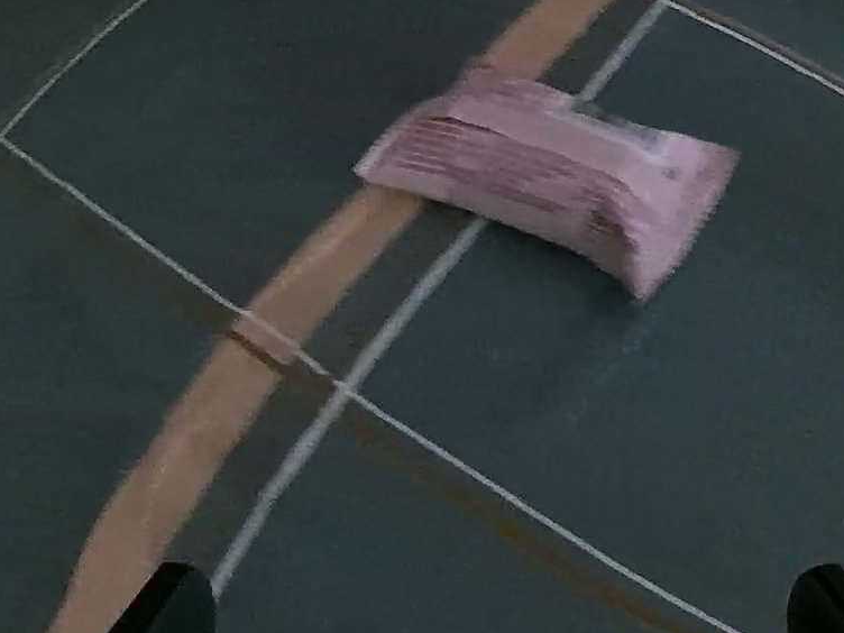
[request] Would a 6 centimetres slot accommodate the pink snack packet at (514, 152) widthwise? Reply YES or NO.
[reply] YES
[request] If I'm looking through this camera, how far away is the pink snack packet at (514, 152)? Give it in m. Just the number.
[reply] 0.202
